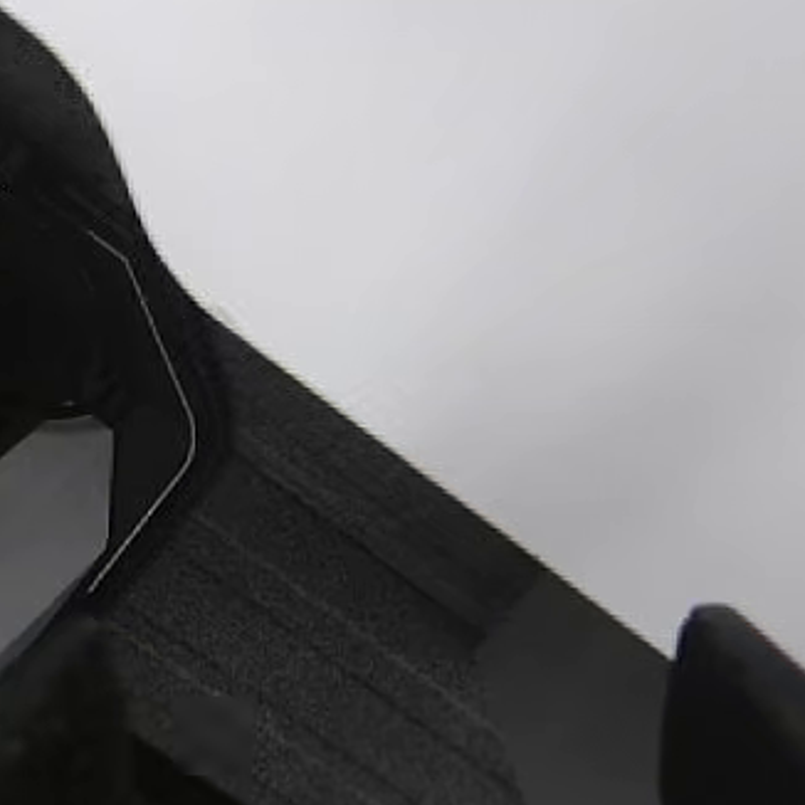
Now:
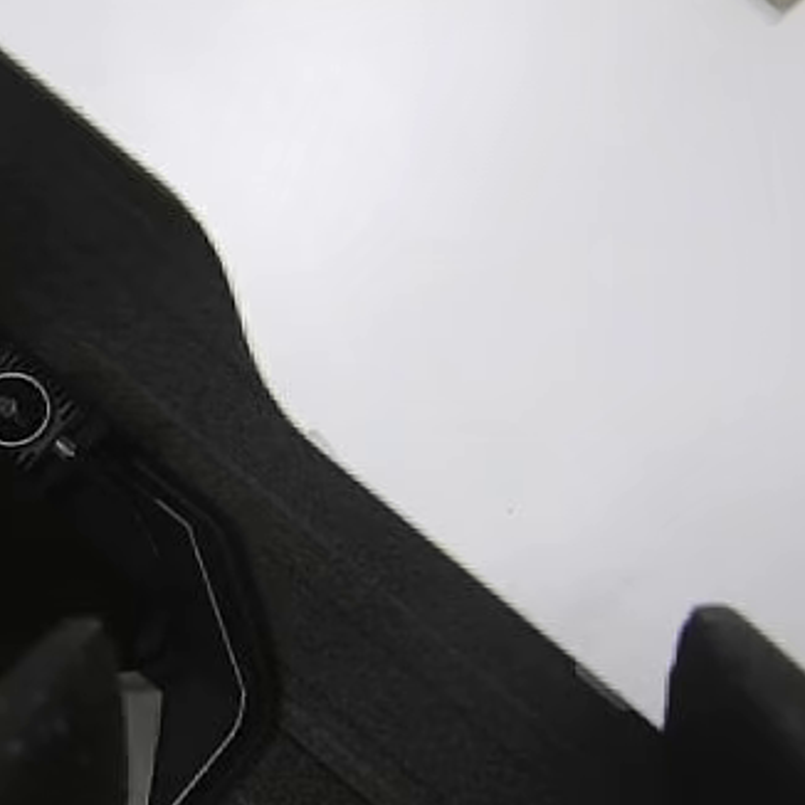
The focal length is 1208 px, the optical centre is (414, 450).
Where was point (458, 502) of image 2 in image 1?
[366, 378]
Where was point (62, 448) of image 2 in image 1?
out of view
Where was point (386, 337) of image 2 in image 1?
[285, 204]
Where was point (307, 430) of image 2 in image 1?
[206, 307]
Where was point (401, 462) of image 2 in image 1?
[306, 339]
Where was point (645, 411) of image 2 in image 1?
[561, 278]
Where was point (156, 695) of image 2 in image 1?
[107, 432]
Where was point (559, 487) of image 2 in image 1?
[471, 361]
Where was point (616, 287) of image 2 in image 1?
[532, 144]
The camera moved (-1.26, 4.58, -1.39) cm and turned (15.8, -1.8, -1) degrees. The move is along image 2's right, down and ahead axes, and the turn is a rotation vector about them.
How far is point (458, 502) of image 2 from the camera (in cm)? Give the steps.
Same point in image 1: (366, 378)
Lens distortion: small
Without the rotation = (366, 378) rotated by (-15.8, 1.8, 1) degrees = (402, 715)
Shift in y = 715 − 502 = 213 px
Pixels from centre = 715 − 450 = 265 px
Depth = (focal length × move down − pixels from centre × move ahead) / shift = (1208 × 4.58 − 265 × (-1.39)) / 213 = (5532.64 − (-368.35)) / 213 = 5900.99 / 213 = 27.7 cm
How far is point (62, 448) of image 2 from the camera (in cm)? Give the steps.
Same point in image 1: out of view, so can't triangulate
Estimated depth ≈ 81.6 cm
